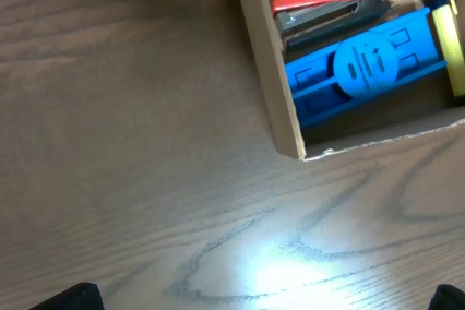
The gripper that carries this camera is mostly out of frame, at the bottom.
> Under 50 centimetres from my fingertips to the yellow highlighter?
yes
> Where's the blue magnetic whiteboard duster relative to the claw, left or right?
right
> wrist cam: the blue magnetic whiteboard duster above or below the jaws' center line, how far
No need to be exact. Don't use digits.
three centimetres up
